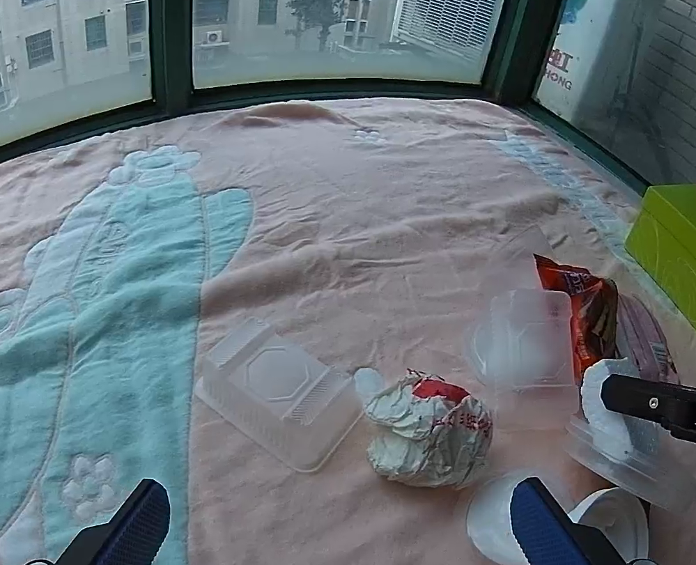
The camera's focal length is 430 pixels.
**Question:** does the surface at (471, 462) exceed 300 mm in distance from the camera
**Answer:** No

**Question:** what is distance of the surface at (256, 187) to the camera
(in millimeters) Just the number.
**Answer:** 395

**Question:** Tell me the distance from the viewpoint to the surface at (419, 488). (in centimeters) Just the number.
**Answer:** 19.9

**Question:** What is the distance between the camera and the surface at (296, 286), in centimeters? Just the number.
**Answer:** 29.7

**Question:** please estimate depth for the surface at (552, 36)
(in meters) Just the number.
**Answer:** 0.695

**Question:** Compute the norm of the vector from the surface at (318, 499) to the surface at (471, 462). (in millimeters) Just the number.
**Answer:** 77

